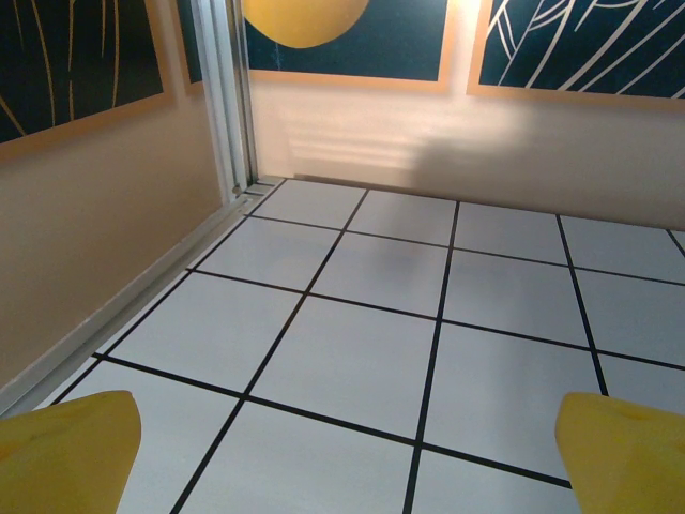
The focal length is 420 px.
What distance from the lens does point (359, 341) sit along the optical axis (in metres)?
0.282

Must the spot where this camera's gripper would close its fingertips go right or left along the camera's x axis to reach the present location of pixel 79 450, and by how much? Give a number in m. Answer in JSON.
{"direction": "left", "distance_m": 0.048}

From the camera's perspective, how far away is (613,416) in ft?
0.254

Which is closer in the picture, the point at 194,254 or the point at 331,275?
the point at 331,275

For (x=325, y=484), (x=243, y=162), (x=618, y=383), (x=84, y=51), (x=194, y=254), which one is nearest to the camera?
(x=325, y=484)

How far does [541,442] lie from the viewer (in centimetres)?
21.9

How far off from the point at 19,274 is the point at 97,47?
18.6 centimetres

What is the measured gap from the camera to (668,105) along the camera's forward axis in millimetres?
388

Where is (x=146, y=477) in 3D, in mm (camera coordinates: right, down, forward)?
(-94, 105, 203)

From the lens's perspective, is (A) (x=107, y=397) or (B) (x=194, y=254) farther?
(B) (x=194, y=254)

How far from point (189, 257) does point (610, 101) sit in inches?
16.57

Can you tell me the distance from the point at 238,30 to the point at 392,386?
1.339 feet

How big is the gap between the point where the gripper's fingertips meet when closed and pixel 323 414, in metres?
0.149

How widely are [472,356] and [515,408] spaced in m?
0.043

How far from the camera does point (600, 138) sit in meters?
0.416

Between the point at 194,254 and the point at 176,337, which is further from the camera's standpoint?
the point at 194,254

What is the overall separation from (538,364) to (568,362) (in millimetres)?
20

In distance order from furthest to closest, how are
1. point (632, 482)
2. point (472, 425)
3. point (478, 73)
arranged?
point (478, 73)
point (472, 425)
point (632, 482)

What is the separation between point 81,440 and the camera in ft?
0.247

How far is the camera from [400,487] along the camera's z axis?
200 millimetres

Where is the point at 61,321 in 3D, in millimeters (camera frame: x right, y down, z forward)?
(-217, 48, 326)

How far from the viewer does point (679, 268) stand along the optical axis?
353mm

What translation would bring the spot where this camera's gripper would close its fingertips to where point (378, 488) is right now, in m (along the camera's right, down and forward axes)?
(0.016, 0.074, 0.106)

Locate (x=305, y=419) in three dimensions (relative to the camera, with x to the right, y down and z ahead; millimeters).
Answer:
(-19, 87, 231)

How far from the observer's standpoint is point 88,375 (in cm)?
25.5

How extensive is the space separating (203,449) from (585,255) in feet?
1.115

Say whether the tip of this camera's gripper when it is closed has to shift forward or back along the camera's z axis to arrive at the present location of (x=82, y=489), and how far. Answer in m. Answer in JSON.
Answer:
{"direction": "back", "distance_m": 0.018}
